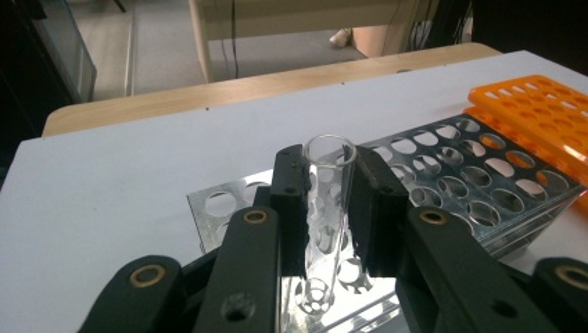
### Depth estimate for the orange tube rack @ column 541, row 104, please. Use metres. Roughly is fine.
0.33

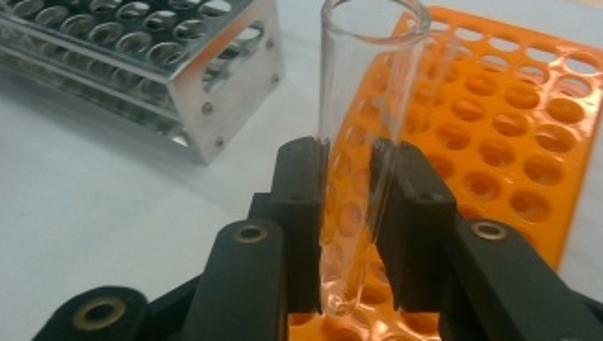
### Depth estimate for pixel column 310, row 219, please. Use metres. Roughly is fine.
0.08

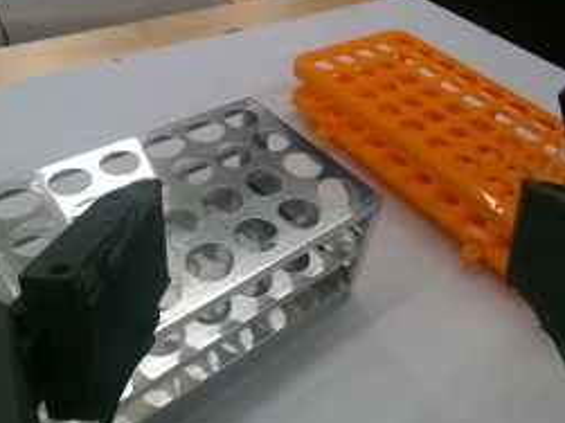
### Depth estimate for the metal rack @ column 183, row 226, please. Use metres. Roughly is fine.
0.20

